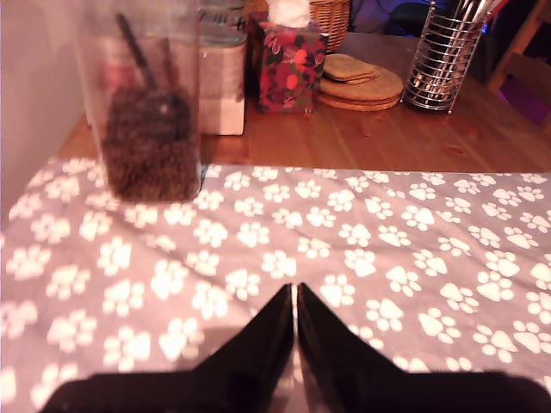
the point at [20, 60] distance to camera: 0.652 meters
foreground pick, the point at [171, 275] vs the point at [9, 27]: the point at [171, 275]
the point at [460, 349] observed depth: 0.304 meters
